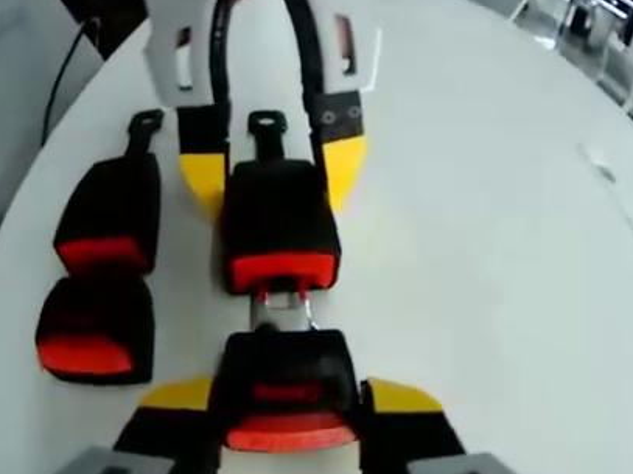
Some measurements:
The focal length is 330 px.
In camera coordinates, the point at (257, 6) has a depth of 0.469 metres.
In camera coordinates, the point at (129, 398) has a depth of 0.114 metres.
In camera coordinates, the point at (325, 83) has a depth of 0.127 metres.
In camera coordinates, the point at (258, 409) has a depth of 0.100 metres.
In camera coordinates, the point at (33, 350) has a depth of 0.113 metres.
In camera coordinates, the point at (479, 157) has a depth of 0.250 metres.
